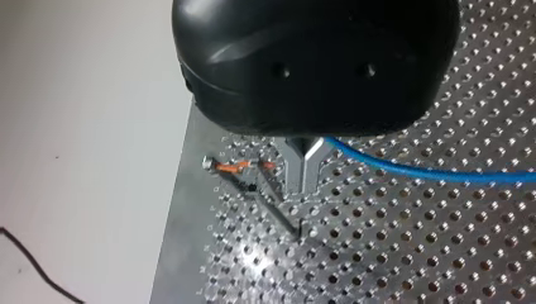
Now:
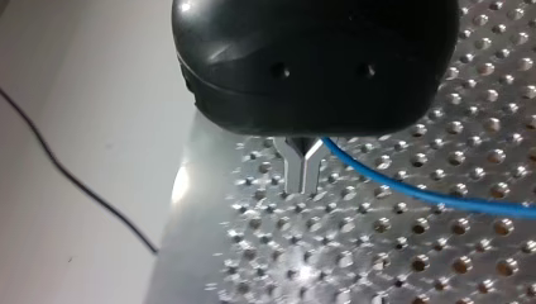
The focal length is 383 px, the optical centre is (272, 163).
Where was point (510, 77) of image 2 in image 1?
[396, 245]
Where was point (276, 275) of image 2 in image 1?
out of view
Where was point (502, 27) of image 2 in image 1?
[396, 201]
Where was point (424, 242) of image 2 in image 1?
out of view
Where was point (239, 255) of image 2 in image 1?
out of view
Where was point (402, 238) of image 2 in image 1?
out of view
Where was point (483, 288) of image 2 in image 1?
out of view
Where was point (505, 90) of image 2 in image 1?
[392, 256]
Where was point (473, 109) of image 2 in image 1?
[370, 268]
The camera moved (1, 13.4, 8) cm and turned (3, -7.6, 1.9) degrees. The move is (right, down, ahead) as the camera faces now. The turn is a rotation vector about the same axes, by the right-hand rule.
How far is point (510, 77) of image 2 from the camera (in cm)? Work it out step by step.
In image 1: (396, 245)
Lens distortion: small
Without the rotation = (396, 245) rotated by (-3, 7.6, -1.9) degrees = (460, 266)
Parallax in y = 266 - 77 = 189 px
Pixels from centre = 266 - 163 = 103 px
Depth = (focal length * move down - pixels from centre * move ahead) / parallax = (383 * 13.4 - 103 * 8) / 189 = (5132.2 - 824) / 189 = 4308.2 / 189 = 22.8 cm
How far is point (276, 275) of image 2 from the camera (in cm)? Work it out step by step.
In image 1: out of view, so can't triangulate
Estimated depth: about 23.3 cm
